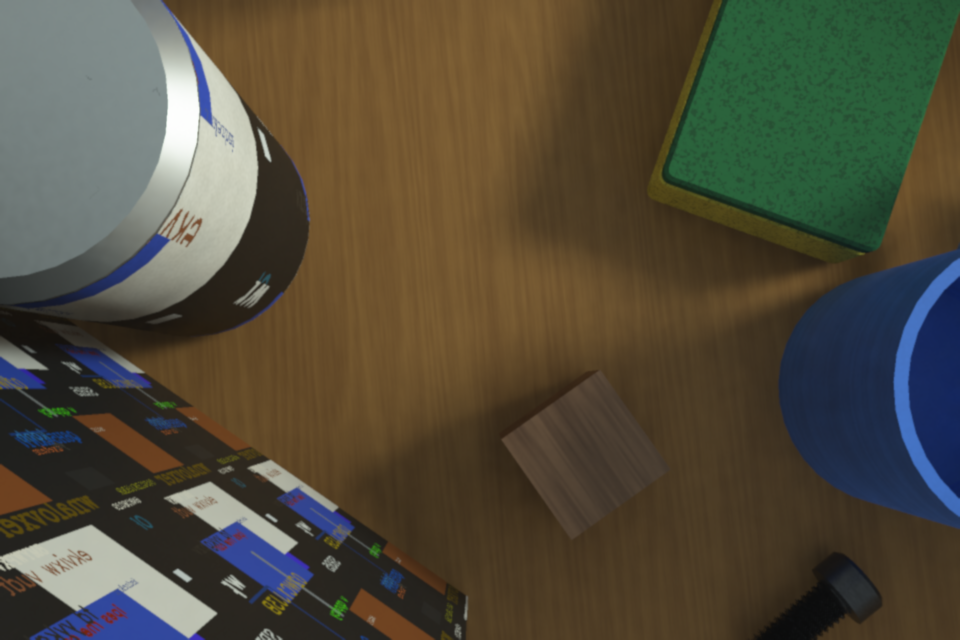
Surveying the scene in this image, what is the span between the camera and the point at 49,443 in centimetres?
17.5

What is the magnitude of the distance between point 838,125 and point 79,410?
0.654ft

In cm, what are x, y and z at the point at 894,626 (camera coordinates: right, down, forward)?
(11.8, 8.7, 28.3)

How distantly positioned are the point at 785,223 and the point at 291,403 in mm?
146

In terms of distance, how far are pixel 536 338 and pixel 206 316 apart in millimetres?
94

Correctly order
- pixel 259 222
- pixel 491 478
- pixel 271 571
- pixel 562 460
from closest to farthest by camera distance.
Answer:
pixel 271 571, pixel 259 222, pixel 562 460, pixel 491 478

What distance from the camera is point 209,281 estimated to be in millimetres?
218

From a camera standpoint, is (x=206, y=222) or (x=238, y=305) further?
(x=238, y=305)

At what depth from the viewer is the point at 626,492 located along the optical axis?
25.4cm

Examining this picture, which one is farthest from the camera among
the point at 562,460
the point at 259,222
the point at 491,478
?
the point at 491,478

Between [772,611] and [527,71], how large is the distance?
17.2 cm

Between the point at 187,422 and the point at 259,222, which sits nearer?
the point at 259,222

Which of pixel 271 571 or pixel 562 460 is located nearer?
pixel 271 571

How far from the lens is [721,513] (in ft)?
0.934

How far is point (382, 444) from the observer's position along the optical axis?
286mm

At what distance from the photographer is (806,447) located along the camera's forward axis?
0.276 meters

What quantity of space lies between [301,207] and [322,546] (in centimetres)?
9.4

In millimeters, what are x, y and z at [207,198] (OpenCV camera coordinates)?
(-51, -23, 186)

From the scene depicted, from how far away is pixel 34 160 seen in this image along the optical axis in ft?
0.550

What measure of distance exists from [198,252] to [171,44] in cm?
4.3

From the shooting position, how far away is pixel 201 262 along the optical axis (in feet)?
0.666

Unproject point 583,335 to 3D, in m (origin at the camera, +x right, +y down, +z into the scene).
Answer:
(0.030, 0.004, 0.288)

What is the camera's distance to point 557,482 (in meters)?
0.254
